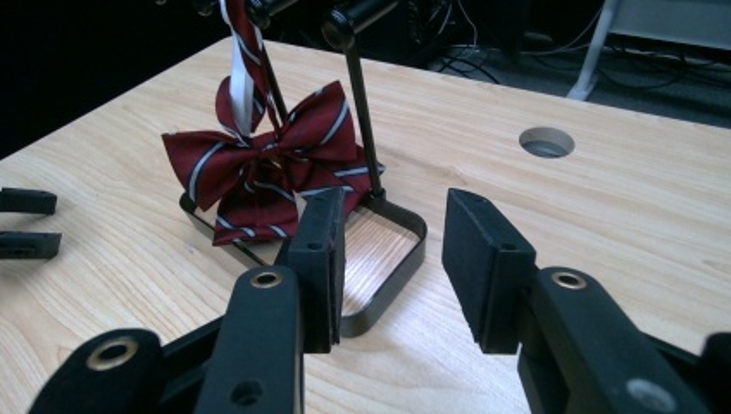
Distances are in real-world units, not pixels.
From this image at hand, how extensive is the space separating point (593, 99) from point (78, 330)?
5.629 ft

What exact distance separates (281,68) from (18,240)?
1.184 feet

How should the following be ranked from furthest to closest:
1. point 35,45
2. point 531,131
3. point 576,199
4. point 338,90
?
1. point 35,45
2. point 531,131
3. point 576,199
4. point 338,90

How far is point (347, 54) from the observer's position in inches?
8.16

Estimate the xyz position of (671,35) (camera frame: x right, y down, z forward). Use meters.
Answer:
(1.023, -0.574, 1.236)

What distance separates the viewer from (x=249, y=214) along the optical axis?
28.7cm

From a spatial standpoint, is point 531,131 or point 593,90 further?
point 593,90

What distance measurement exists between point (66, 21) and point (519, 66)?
1.63m

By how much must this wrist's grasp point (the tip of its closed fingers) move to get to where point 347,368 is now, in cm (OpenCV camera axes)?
(-1.9, 9.1, 12.0)

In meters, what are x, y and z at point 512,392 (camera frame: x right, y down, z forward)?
(0.085, 0.105, 0.212)

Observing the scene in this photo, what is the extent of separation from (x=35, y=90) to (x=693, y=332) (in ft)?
3.76

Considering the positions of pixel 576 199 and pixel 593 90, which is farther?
pixel 593 90

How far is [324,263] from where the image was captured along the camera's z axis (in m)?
0.08

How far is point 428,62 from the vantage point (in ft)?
5.66

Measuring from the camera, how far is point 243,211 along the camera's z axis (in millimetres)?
288

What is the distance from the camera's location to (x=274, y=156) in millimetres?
263

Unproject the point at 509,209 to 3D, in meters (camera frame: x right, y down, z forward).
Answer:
(0.118, 0.001, 0.304)

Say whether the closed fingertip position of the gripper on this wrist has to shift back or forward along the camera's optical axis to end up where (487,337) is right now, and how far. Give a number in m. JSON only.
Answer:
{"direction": "back", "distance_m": 0.029}

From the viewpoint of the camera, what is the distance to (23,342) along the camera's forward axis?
27.2 cm

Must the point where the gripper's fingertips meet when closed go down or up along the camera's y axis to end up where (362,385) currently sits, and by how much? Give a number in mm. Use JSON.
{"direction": "down", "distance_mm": 99}

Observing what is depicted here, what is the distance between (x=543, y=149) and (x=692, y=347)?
21.2 centimetres

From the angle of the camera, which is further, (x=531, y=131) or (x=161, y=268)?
(x=531, y=131)

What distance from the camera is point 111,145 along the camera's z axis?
0.44 meters

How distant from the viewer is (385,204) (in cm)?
28.8

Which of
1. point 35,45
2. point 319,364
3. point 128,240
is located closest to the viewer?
point 319,364

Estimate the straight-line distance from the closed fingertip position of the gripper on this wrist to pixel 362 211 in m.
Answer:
0.20

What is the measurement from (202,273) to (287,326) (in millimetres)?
265
